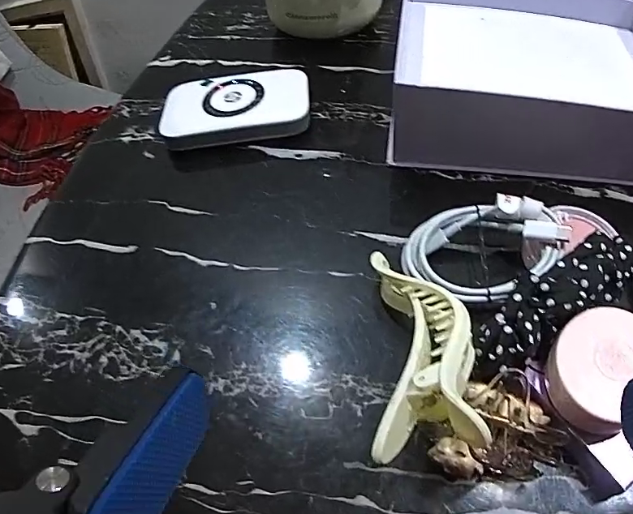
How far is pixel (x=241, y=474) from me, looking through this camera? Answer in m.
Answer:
Approximately 0.191 m.
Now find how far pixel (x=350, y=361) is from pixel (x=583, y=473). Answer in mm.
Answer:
Approximately 112 mm.
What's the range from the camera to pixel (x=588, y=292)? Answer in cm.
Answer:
Approximately 18.1 cm.
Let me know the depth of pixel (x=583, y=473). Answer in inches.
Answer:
Approximately 6.7 in.
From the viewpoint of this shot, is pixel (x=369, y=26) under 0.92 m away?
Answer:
Yes.
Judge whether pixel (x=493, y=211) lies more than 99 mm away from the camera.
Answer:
Yes.
